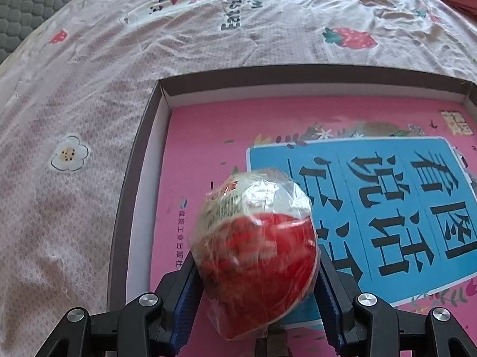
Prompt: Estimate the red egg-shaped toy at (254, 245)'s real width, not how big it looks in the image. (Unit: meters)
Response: 0.045 meters

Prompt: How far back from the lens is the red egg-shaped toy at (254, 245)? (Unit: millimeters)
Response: 82 millimeters

